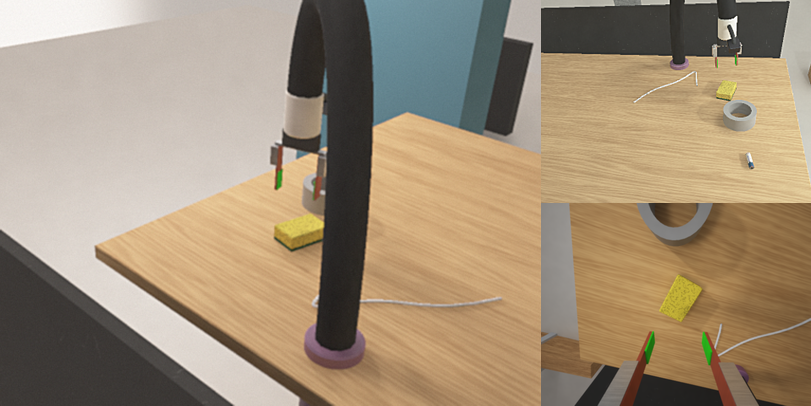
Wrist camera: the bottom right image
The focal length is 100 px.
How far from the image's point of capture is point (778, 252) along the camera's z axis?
198mm

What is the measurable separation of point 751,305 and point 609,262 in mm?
337

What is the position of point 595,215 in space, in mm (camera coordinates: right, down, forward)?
(-150, -166, 185)

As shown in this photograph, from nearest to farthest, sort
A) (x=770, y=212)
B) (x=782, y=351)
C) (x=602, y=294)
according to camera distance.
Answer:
1. (x=770, y=212)
2. (x=602, y=294)
3. (x=782, y=351)

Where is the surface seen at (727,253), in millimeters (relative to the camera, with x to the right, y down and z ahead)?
(105, -103, 201)

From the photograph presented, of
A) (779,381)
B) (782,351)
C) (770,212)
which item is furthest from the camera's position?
(779,381)

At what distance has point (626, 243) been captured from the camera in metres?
0.199

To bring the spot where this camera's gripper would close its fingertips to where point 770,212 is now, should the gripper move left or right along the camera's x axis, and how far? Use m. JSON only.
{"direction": "right", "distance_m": 0.167}

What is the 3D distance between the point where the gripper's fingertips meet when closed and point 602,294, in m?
0.216

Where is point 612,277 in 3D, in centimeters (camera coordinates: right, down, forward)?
(-14.3, -6.0, 22.4)

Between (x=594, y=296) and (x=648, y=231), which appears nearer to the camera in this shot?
(x=648, y=231)

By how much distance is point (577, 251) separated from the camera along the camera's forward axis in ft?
0.680

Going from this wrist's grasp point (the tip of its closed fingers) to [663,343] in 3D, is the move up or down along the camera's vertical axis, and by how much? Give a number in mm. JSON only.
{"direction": "down", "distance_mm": 66}

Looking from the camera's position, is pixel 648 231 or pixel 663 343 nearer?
pixel 648 231

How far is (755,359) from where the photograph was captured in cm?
29.7

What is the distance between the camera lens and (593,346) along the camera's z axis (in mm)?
297

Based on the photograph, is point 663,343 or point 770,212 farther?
point 663,343

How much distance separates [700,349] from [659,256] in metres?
0.267

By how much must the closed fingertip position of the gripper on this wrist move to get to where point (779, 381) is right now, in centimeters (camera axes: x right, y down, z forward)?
(33.9, 20.5, 18.4)

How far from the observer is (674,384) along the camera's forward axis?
1.757 ft

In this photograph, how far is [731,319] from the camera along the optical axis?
9.93 inches

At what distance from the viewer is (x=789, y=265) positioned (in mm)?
205

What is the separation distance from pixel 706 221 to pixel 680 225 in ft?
0.157

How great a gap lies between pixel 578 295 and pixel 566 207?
1244mm

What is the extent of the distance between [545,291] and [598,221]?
5.375 feet

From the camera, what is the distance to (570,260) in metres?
1.006

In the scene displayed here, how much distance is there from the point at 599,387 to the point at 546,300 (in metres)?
1.463
